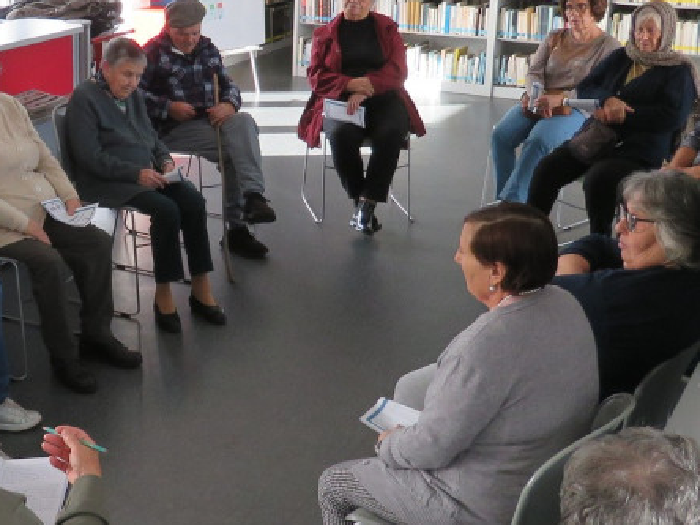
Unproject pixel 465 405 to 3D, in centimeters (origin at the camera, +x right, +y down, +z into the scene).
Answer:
(23, 29, 283)

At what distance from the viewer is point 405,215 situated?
7146 mm

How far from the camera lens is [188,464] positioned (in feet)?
14.0

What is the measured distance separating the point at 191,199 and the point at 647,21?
219cm

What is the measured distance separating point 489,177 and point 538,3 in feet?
9.99

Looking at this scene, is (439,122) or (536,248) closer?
(536,248)

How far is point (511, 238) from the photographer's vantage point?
2897 millimetres

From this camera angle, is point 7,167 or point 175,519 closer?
point 175,519

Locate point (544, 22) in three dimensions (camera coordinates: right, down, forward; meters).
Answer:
(1.27, -1.59, 9.84)

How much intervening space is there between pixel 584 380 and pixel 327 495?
0.64 metres

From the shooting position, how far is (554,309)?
2894mm

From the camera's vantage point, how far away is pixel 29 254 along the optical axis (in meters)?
4.79

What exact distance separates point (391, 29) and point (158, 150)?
1.69 m

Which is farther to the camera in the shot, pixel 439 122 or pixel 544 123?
pixel 439 122

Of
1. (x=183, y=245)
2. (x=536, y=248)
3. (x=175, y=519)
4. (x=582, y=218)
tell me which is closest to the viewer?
(x=536, y=248)

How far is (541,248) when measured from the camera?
2.90 m

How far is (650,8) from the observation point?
6.41m

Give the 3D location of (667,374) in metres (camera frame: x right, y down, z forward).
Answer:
(0.72, 0.26, 3.33)

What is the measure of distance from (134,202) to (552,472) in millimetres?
3067

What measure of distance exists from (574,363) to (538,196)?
3651 millimetres

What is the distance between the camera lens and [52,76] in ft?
20.5

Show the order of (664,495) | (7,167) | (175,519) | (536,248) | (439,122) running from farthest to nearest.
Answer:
(439,122)
(7,167)
(175,519)
(536,248)
(664,495)

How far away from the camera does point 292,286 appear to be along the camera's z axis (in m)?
6.02
